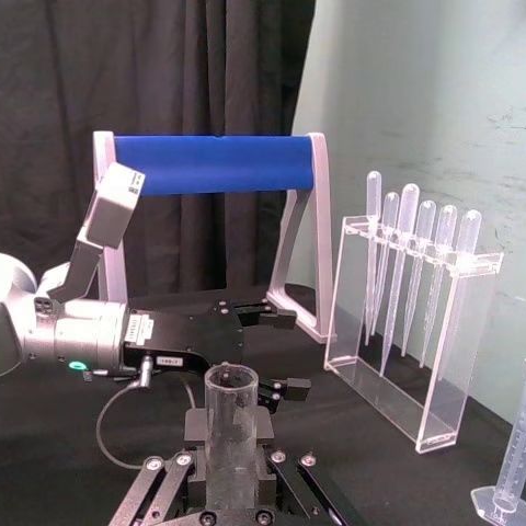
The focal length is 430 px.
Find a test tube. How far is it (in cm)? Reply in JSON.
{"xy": [239, 402], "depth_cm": 14.2}
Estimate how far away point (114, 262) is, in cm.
48.6
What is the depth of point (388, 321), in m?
0.46
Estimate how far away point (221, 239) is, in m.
1.04
